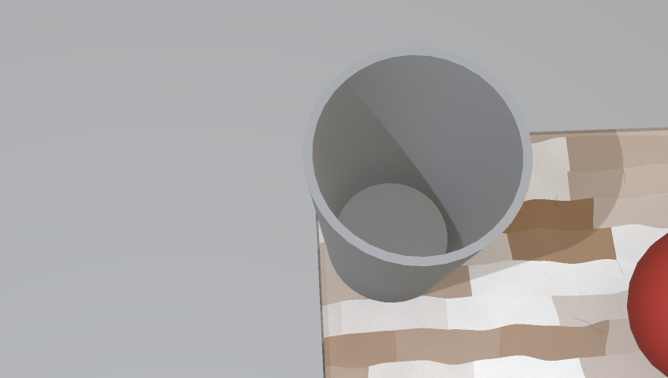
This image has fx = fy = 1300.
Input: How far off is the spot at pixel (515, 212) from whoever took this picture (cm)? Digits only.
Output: 40.5
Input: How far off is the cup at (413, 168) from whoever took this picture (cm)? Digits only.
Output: 50.4
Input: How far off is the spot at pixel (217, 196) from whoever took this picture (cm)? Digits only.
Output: 146.3
